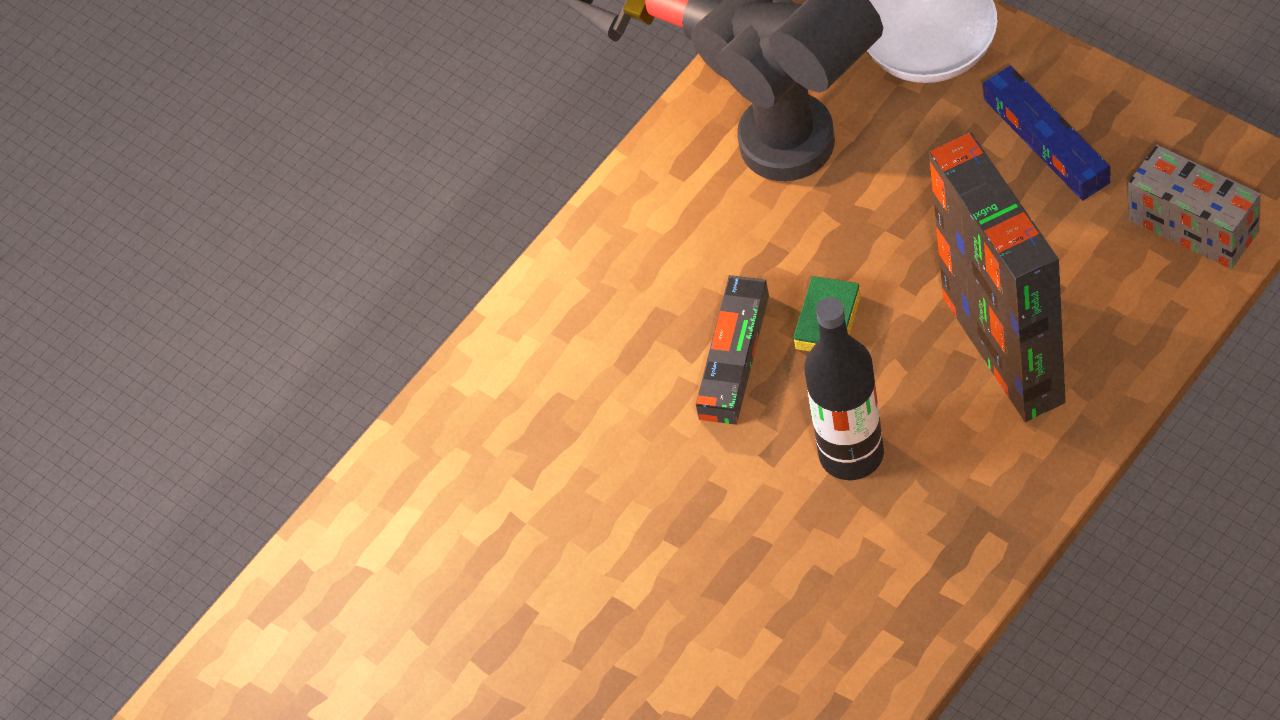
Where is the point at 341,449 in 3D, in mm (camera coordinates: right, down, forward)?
(-425, 128, 4870)

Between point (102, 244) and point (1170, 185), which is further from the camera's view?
point (102, 244)

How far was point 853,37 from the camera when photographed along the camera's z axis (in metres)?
3.885

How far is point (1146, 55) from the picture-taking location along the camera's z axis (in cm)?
506.3

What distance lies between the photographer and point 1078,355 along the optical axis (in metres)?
3.984

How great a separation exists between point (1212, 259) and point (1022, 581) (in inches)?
19.02

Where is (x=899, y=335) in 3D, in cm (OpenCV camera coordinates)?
(30.6, -2.9, 403.1)

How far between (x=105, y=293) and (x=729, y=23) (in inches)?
53.99

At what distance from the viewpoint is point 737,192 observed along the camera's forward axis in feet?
13.691

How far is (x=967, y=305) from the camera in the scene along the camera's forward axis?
3.953 m

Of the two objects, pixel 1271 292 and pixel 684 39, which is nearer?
pixel 1271 292

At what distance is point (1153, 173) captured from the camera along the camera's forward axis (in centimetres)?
401.2

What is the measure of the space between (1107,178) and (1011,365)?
0.338 metres

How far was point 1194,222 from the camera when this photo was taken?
399.0cm

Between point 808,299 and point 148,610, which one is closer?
point 808,299

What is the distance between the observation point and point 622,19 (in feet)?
13.826

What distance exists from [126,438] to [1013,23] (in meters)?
1.478

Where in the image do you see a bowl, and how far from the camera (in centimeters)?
(932,37), 425.8 centimeters
